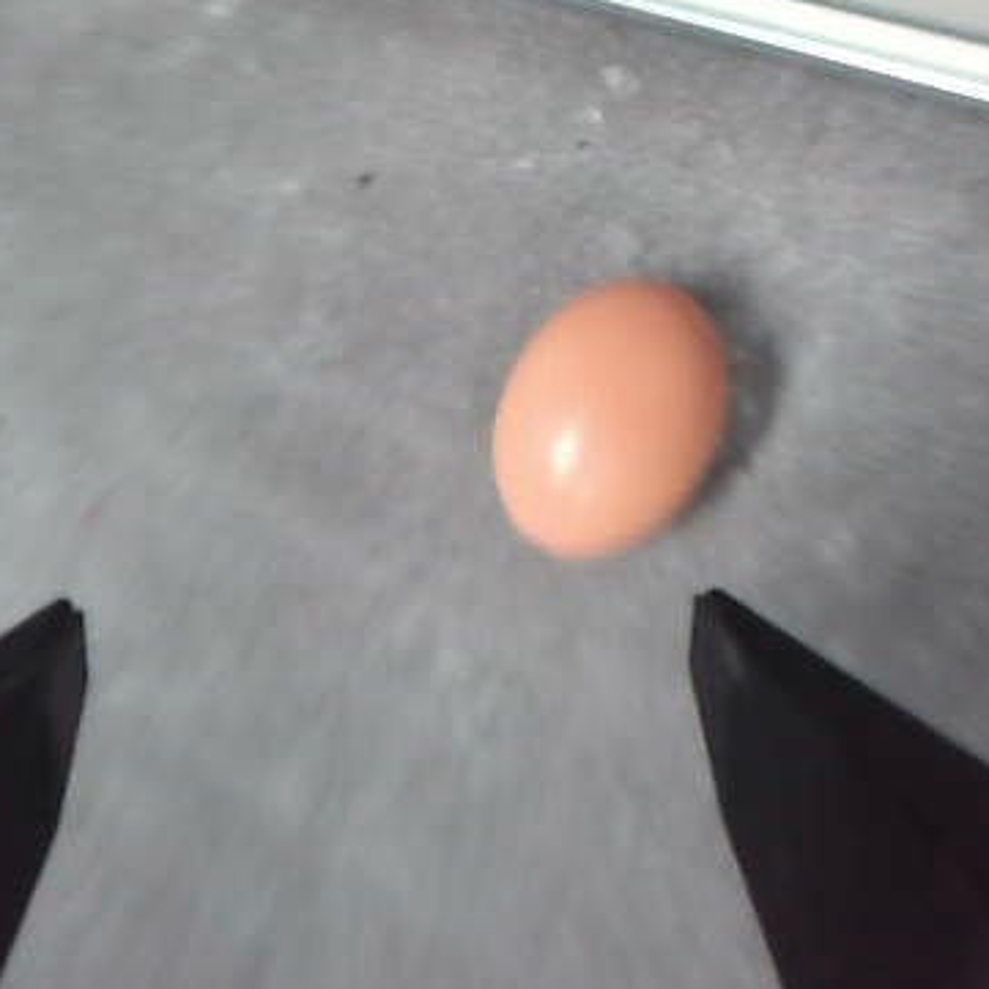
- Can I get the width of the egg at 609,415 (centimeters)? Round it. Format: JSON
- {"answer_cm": 4}
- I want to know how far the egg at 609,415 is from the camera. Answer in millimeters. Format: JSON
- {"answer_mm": 240}
